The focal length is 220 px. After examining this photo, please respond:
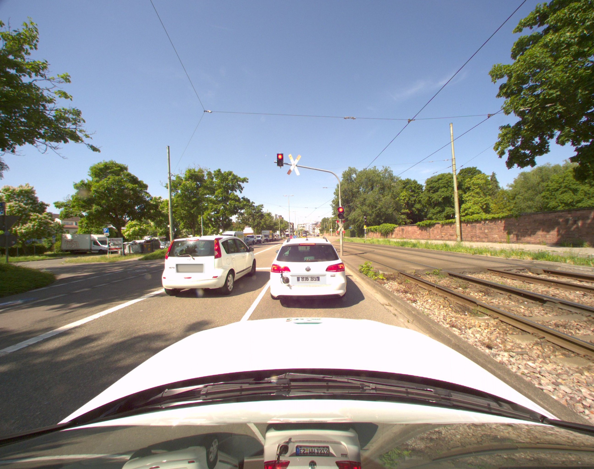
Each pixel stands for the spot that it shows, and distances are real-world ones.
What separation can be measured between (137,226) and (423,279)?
190 ft

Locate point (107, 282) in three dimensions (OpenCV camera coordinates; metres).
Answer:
(-7.45, 1.87, 8.55)

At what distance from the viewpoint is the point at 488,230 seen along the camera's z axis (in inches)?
692

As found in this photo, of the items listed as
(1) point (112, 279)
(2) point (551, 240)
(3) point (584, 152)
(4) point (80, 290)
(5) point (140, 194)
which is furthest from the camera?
(5) point (140, 194)

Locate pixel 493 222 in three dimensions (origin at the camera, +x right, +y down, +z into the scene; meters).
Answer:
(14.78, -0.82, 17.09)

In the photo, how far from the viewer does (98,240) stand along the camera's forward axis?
34.5 metres

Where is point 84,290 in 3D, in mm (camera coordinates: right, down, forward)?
(-6858, 1808, 7033)

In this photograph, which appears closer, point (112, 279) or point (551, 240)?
point (112, 279)

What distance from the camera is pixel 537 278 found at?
6.05m

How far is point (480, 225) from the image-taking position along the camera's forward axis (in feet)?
60.0

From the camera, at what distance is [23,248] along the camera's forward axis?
33231 millimetres

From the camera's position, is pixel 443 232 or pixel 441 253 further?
pixel 443 232

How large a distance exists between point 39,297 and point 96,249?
36.2 m

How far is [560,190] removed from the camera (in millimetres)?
49799

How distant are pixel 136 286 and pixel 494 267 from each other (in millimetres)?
12338

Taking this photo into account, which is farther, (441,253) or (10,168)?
(10,168)

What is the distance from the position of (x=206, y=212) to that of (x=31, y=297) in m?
24.6

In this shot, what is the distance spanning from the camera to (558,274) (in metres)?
6.84

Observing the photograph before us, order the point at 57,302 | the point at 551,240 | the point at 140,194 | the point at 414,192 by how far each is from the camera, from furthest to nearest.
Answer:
the point at 414,192
the point at 140,194
the point at 551,240
the point at 57,302

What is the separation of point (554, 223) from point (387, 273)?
1311 cm

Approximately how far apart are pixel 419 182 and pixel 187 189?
76364 millimetres

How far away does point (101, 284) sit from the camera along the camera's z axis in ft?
26.6

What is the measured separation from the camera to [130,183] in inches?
910
